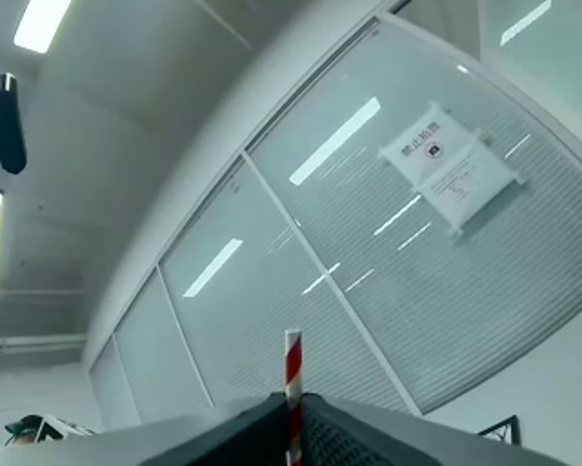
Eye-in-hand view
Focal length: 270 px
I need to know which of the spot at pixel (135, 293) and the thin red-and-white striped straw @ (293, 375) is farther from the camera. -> the spot at pixel (135, 293)
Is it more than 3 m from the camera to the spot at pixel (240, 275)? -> no
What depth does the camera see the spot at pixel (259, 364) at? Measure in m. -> roughly 1.329 m
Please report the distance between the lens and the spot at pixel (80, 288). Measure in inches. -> roughly 111.5 in
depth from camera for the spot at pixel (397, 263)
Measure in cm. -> roughly 105.9 cm
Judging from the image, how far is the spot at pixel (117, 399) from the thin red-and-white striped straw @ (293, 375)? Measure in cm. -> roughly 309.7 cm
